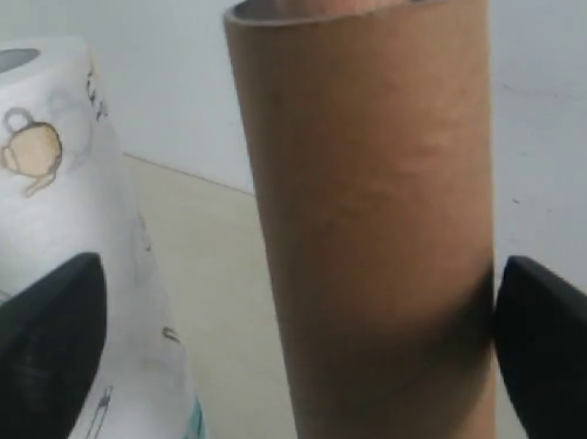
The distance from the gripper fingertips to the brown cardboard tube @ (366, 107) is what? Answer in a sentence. The gap from the gripper tips to the brown cardboard tube @ (366, 107) is around 1.9 inches.
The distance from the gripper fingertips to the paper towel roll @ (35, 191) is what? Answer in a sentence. The gap from the gripper tips to the paper towel roll @ (35, 191) is around 4.0 inches.
